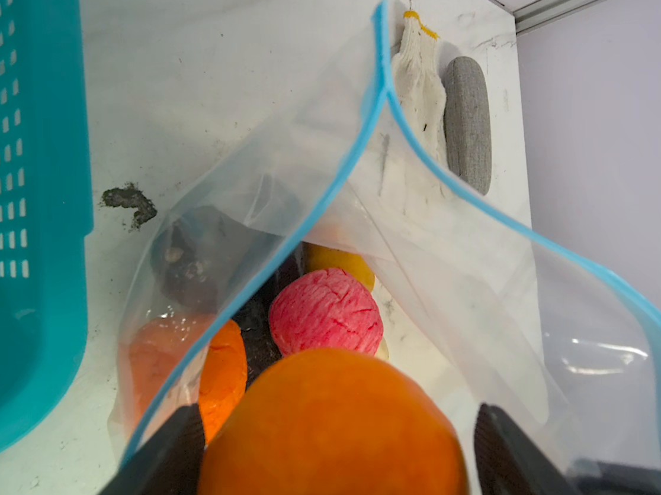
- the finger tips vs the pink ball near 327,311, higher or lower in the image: Lower
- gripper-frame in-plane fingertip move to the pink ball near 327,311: Left: 0.8cm / down: 7.0cm
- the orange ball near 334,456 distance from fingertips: 2.1cm
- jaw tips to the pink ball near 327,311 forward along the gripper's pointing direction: 12.2cm
